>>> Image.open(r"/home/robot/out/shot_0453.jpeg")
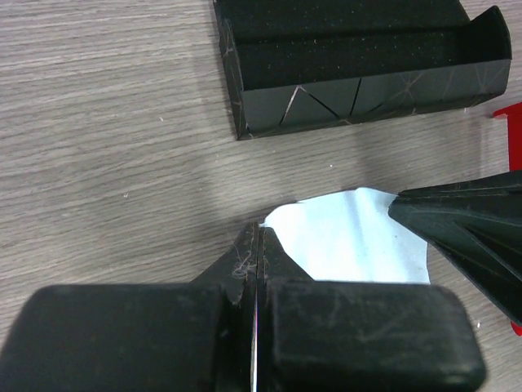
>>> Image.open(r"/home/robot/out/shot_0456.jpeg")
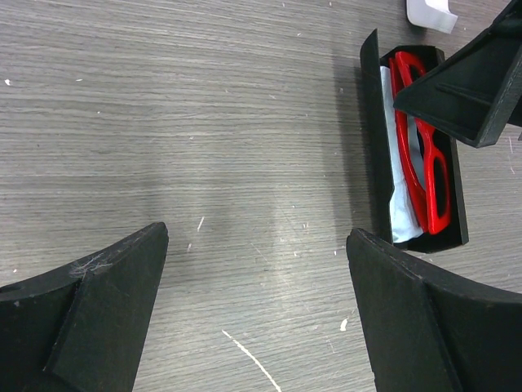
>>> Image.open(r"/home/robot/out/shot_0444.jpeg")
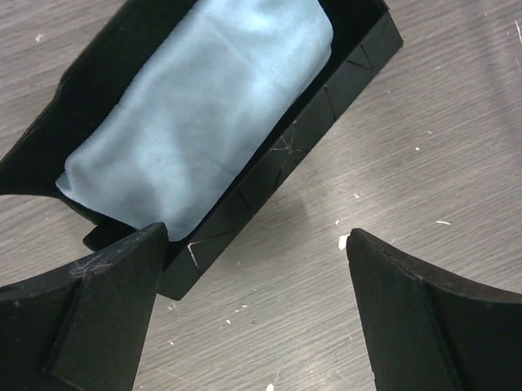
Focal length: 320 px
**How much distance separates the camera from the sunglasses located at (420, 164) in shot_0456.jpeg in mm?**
253

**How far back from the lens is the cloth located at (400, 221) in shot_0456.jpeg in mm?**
249

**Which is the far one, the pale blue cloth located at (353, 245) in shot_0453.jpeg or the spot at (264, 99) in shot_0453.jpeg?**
pale blue cloth located at (353, 245) in shot_0453.jpeg

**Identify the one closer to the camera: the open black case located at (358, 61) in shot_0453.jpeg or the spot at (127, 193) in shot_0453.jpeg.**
spot at (127, 193) in shot_0453.jpeg

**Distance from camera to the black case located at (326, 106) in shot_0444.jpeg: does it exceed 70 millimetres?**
Yes

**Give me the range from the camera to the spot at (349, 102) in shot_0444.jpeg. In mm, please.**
152

